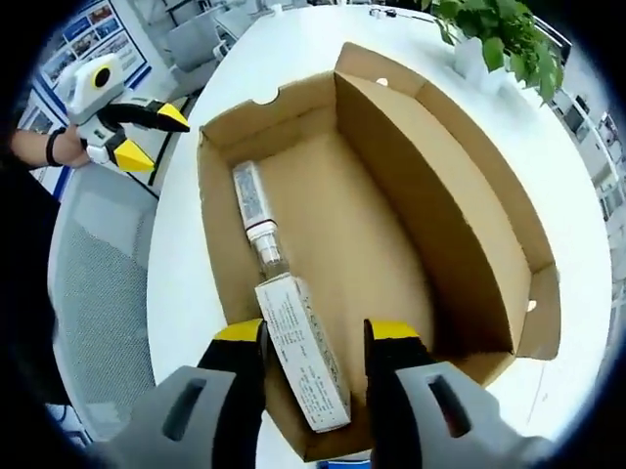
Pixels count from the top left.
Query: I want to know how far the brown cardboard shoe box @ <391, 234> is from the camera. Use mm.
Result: 192 millimetres
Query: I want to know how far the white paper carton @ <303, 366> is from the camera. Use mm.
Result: 110 millimetres
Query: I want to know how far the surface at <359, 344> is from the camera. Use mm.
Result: 163 millimetres
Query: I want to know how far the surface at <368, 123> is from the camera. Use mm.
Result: 168 millimetres
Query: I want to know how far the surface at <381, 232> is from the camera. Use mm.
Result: 195 millimetres
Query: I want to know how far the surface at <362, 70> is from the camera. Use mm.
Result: 173 millimetres
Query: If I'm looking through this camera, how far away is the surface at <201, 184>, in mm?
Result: 139 millimetres
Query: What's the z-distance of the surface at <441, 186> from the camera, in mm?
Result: 114 millimetres
